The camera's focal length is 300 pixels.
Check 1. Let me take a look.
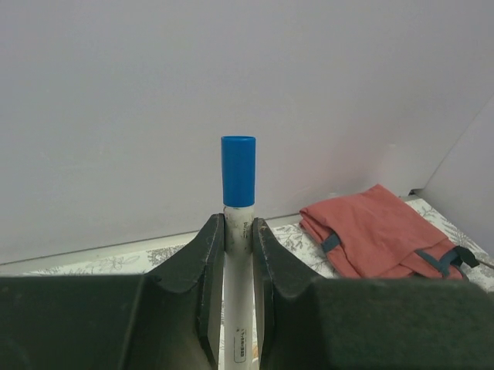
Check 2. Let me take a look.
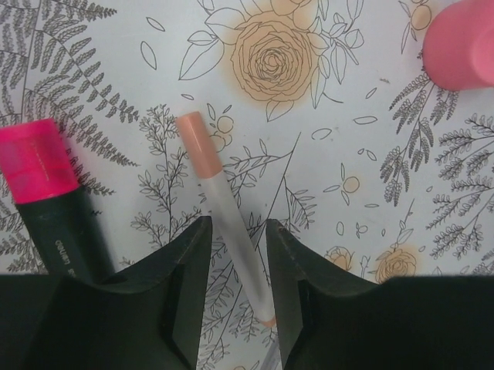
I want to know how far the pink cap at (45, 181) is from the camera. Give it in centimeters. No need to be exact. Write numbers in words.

thirteen centimetres

